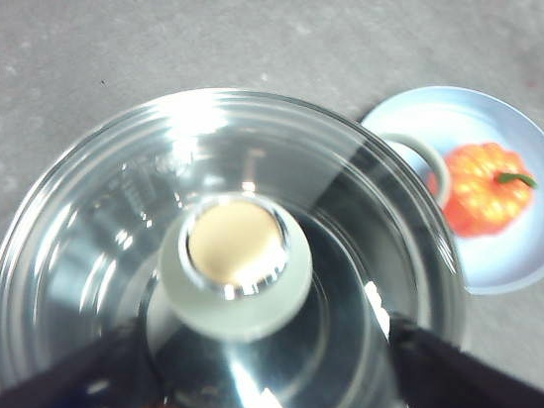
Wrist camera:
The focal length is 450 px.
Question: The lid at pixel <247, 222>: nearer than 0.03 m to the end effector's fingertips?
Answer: Nope

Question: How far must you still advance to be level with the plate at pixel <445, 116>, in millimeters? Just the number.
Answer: 336

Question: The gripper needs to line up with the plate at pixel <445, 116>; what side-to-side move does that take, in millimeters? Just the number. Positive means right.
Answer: 172

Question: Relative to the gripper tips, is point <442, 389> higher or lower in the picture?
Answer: Lower

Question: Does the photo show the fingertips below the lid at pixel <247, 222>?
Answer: Yep

